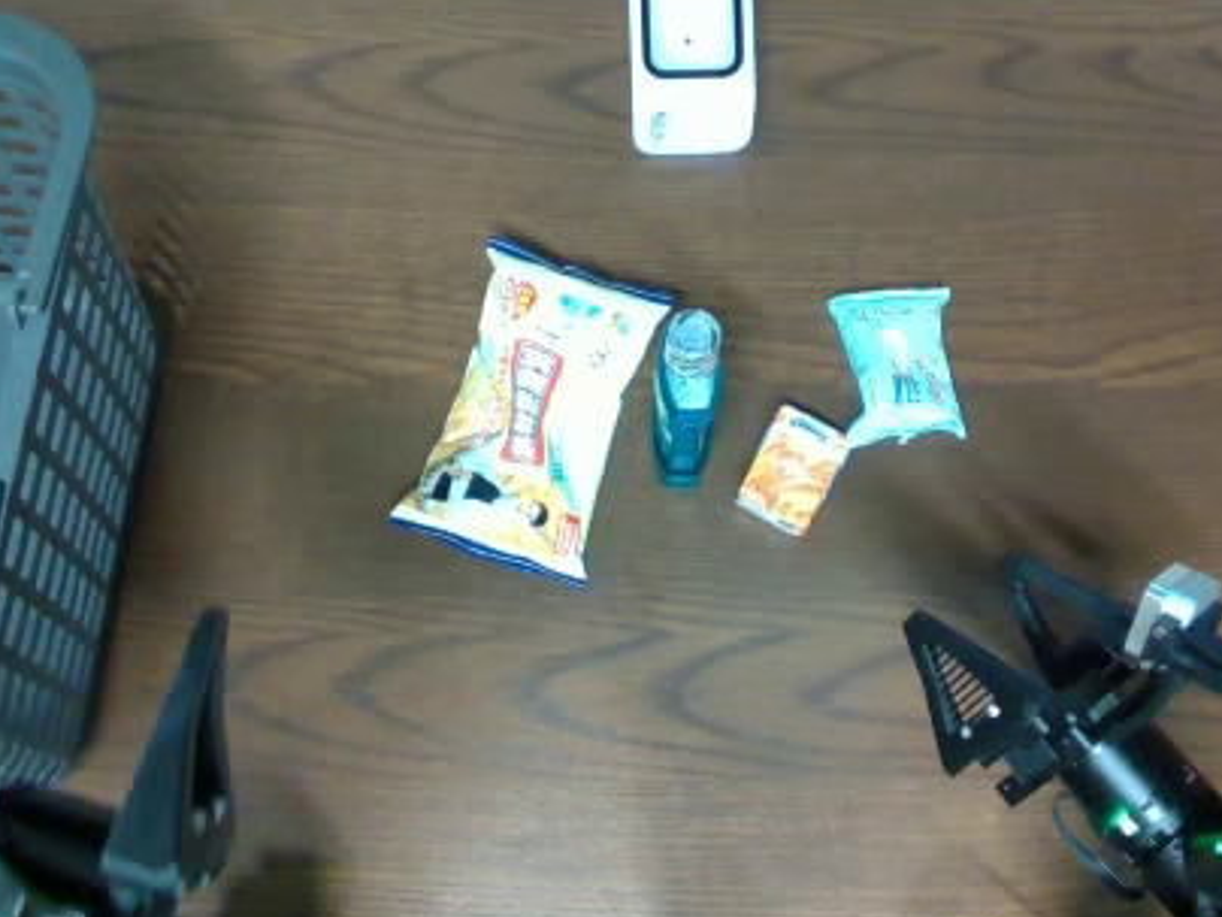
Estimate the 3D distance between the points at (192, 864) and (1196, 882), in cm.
46.2
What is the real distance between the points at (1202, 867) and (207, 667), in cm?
45.6
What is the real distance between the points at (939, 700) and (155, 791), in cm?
41.8
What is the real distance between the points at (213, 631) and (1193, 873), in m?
0.464
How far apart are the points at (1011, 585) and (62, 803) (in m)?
0.519
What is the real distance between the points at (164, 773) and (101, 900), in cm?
5.8
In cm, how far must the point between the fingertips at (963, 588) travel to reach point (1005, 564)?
4.7
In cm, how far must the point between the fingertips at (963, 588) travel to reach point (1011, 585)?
4.9
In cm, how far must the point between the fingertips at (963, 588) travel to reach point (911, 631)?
5.2
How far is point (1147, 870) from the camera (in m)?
0.672
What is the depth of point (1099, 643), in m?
0.744
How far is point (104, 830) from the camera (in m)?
0.427
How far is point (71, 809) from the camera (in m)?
0.428
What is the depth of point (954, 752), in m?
0.679
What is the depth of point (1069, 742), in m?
0.656
